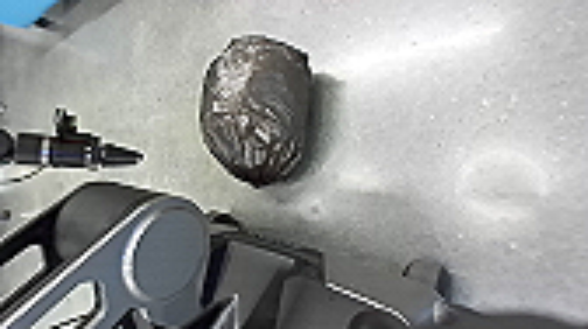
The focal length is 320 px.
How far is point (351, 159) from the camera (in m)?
0.771
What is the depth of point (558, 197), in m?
0.560
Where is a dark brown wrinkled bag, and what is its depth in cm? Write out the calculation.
Location: (257, 82)
Opposite edges: (244, 178), (264, 40)
Size in pixels = √((264 − 244)² + (178 − 40)²) = 139 px
Actual size ≈ 32.5 cm
Distance = focal length × actual size ÷ size in pixels = 320 × 32.5 ÷ 139 = 74.8 cm
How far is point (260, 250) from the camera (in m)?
0.647
